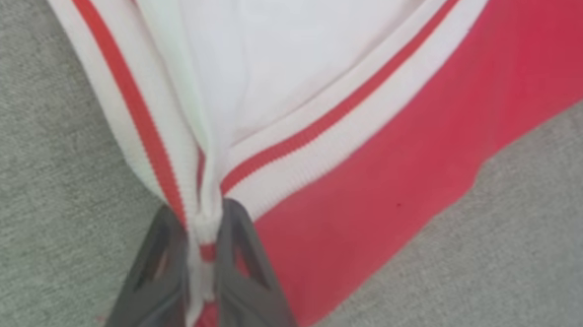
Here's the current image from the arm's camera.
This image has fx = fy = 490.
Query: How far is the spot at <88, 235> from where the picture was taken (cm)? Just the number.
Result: 12.7
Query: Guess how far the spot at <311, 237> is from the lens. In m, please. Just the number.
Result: 0.138
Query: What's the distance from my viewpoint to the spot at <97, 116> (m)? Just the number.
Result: 0.129
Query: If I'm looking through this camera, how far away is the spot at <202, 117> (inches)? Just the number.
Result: 4.3
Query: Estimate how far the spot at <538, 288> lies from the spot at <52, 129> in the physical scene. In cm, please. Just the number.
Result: 16.9
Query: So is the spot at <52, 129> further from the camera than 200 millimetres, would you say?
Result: no
